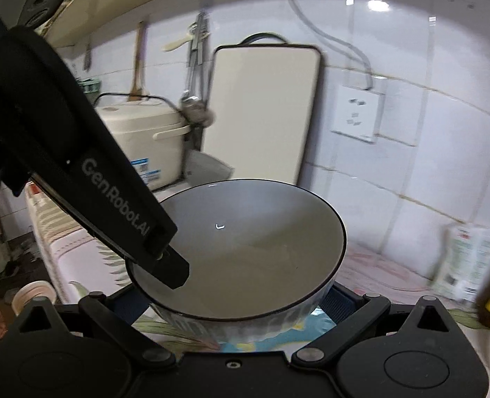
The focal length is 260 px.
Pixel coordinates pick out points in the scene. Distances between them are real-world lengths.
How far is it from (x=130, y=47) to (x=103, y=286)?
0.86 metres

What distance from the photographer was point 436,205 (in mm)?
376

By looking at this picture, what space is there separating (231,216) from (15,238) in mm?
2145

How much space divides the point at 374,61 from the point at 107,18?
1064 mm

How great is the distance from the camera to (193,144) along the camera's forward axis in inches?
25.93

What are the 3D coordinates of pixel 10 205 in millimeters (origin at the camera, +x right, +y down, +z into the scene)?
(-1683, 0, 1311)

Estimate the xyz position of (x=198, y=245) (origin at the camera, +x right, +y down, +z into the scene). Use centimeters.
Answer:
(-3.0, 2.9, 16.4)

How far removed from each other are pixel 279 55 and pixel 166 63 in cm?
40.3

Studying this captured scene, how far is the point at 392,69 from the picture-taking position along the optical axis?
358 mm

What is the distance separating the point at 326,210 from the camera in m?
0.14

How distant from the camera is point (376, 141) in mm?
422

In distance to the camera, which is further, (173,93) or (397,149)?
(173,93)

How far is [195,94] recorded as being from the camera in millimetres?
624

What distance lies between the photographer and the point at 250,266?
0.509 ft

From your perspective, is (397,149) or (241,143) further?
(241,143)

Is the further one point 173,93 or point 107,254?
point 173,93

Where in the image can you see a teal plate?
[313, 323]

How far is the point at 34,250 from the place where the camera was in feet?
4.57

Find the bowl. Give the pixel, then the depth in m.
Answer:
(237,251), 0.165 m
